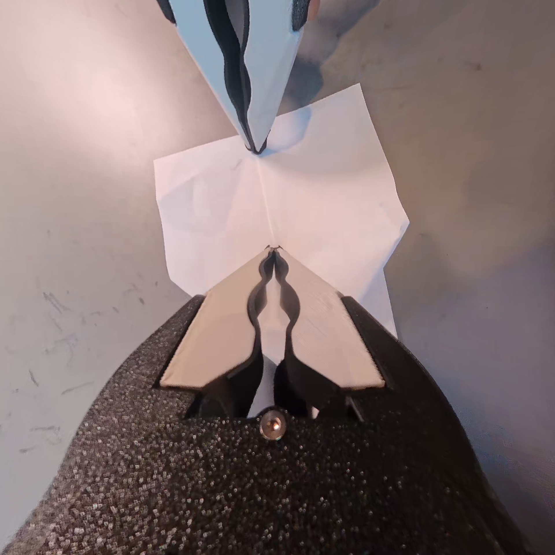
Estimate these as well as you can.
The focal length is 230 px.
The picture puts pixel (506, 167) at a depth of 5 in.
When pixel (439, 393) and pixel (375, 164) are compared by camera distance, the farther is pixel (375, 164).
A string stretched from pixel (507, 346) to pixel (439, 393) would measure 4 in.
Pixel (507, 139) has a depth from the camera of 5 in.
